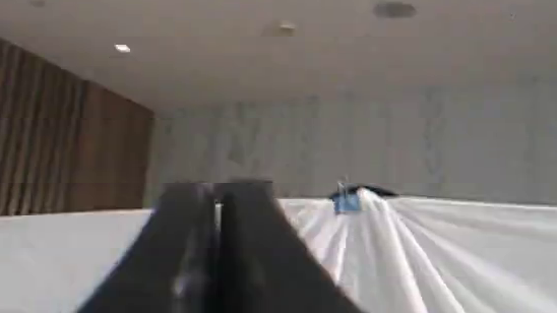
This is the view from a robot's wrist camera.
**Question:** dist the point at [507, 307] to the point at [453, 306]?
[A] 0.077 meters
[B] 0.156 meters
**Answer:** [A]

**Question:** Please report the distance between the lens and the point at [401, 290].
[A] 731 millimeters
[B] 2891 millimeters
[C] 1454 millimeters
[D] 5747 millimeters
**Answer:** [C]

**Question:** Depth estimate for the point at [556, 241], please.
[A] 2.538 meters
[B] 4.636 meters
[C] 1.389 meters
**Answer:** [C]

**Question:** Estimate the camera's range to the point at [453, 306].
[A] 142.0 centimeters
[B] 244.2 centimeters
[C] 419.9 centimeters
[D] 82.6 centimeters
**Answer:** [A]

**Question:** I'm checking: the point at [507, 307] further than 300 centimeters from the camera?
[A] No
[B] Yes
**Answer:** [A]

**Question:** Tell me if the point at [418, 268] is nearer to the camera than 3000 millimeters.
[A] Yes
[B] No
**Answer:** [A]

